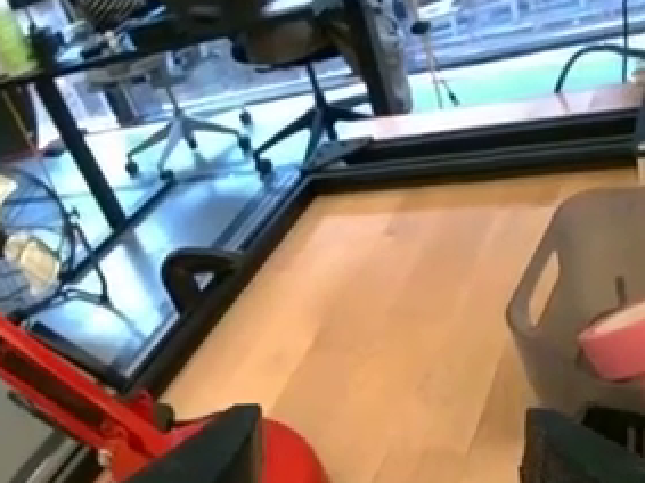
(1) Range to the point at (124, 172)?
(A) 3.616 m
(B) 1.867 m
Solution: (A)
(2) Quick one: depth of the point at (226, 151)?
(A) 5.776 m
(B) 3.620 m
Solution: (B)
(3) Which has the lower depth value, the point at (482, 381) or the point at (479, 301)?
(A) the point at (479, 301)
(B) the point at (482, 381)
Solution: (B)
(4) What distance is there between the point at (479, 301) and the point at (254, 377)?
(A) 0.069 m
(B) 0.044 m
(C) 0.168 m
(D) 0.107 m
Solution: (C)
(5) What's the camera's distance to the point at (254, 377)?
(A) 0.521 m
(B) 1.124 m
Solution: (A)
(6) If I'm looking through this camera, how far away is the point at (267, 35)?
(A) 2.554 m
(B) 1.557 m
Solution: (A)
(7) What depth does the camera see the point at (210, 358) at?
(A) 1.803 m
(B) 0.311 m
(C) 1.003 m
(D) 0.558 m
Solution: (D)
